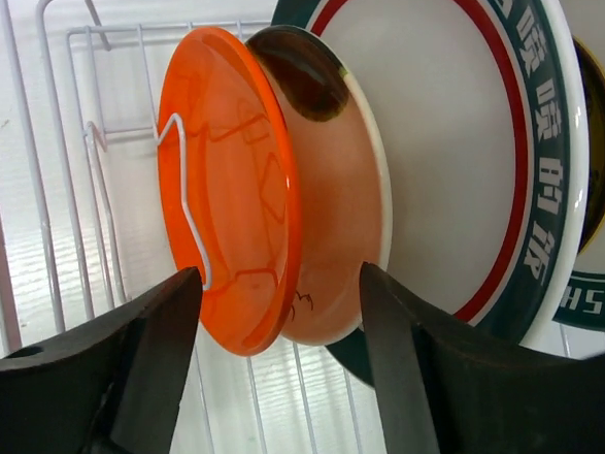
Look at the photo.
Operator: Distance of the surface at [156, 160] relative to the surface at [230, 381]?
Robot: 15.2cm
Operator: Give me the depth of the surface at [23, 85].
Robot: 24.1cm
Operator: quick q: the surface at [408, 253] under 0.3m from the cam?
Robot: yes
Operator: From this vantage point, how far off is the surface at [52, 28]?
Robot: 24.9cm
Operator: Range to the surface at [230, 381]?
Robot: 26.6cm
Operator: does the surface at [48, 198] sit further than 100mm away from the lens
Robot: yes
